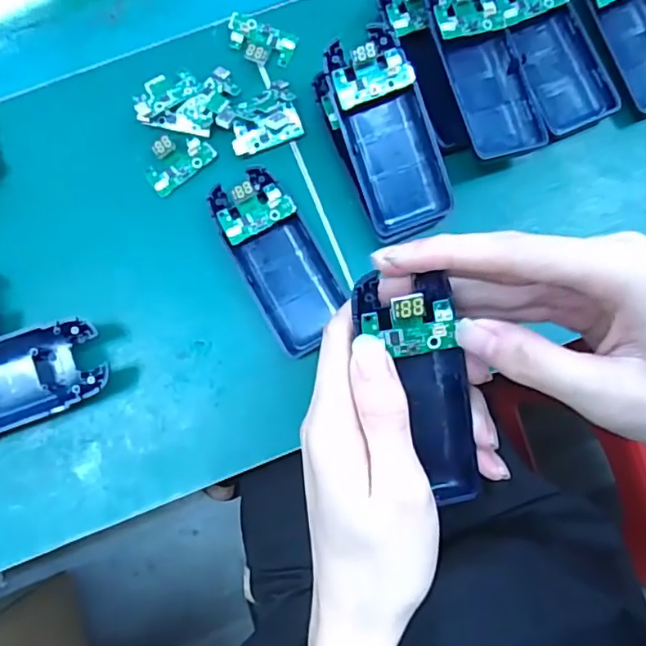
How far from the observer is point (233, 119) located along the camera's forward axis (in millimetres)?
336

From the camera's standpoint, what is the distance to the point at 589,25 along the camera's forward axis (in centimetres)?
34.6

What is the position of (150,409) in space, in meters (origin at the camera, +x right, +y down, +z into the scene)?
(-0.095, 0.048, 0.328)

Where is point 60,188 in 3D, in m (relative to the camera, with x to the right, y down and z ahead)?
(-0.151, -0.077, 0.342)

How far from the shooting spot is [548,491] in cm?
48.7

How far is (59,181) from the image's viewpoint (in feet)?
1.123

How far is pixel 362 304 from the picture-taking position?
23.6 cm

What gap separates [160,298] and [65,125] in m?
0.117

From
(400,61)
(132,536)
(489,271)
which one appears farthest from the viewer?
(132,536)

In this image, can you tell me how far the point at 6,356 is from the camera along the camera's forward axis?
310mm

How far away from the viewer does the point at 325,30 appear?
0.354m

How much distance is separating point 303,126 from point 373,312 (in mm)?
158

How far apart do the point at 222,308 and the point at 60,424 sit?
4.28 inches

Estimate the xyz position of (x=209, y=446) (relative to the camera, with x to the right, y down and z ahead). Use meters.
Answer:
(-0.062, 0.068, 0.326)

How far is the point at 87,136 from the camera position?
13.53 inches

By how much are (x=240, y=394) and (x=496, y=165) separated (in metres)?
0.198

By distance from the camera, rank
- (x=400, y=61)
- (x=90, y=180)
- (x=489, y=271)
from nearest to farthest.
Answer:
(x=489, y=271), (x=400, y=61), (x=90, y=180)

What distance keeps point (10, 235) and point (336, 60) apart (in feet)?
0.678

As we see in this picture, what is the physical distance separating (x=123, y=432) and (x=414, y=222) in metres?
0.198

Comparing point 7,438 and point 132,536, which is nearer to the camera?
point 7,438

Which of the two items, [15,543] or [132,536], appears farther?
[132,536]

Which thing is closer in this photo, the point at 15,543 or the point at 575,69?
the point at 15,543

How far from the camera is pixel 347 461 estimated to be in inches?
8.78
